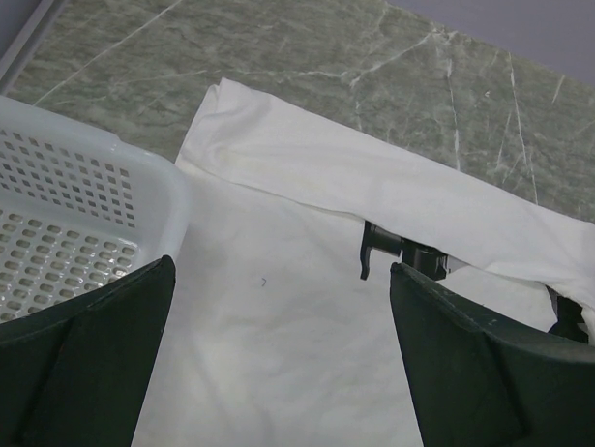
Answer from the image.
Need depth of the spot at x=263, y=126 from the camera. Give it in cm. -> 40.0 centimetres.
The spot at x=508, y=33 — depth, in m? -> 0.516 metres.
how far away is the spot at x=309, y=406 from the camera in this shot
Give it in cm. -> 32.5 centimetres.
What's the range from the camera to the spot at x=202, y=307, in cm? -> 33.0 centimetres.
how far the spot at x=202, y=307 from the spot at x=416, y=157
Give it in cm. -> 28.4 centimetres.
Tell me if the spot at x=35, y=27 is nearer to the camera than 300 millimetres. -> No.
